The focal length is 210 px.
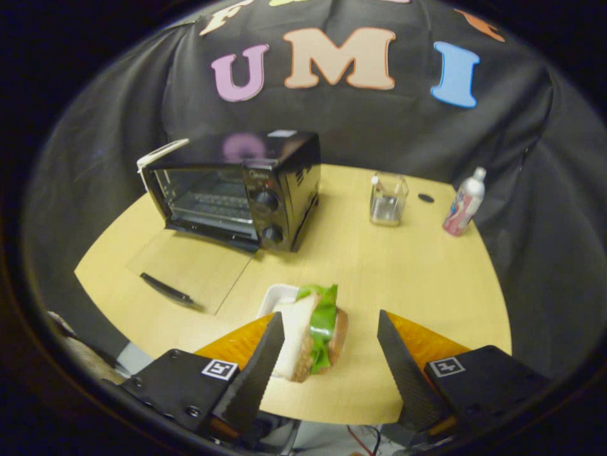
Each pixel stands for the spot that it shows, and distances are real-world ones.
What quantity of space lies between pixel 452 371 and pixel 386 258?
344mm

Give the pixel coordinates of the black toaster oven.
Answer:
(243, 190)

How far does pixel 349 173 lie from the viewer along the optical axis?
673mm

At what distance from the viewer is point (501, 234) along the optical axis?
1.878ft

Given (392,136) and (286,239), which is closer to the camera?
(286,239)

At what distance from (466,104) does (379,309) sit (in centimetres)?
72.5

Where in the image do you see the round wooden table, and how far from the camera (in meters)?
(406, 273), 0.340 meters

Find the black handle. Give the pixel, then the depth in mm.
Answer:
(167, 287), 303 mm

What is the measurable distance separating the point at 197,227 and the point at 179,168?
15.7 centimetres

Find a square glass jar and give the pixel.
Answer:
[387, 202]

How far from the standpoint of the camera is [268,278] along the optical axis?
35.6 centimetres

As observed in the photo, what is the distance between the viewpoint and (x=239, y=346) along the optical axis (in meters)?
0.09

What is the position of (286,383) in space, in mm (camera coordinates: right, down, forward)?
(-35, 242, 207)

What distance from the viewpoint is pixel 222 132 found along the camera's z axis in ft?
2.54

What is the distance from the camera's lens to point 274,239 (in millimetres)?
343

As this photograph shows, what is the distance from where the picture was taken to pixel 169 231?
486 mm

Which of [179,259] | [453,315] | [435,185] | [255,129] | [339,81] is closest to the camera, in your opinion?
[453,315]

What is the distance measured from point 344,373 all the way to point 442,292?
23.5cm

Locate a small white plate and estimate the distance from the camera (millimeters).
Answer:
(275, 296), 309 millimeters

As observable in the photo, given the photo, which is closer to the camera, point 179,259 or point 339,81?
point 179,259

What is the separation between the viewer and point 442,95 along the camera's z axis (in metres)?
0.40

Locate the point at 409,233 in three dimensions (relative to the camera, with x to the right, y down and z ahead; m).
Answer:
(0.237, 0.012, 0.424)

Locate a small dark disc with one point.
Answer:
(425, 198)
